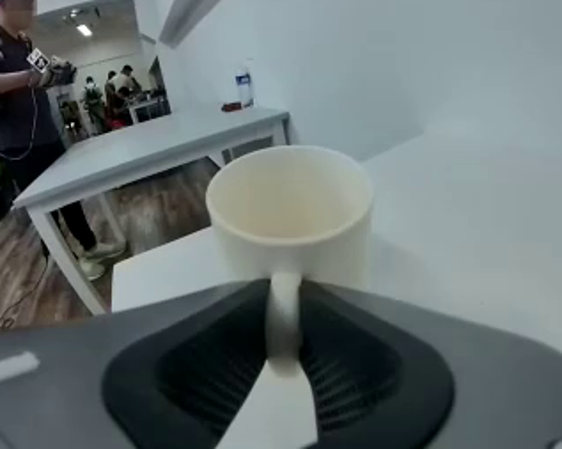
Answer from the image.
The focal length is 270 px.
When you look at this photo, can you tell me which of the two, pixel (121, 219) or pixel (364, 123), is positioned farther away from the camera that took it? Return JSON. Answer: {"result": "pixel (121, 219)"}
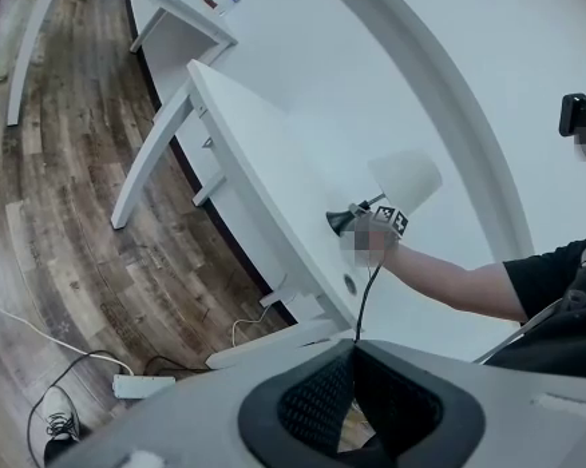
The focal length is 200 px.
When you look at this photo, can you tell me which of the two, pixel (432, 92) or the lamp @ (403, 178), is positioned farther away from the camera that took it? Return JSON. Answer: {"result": "pixel (432, 92)"}
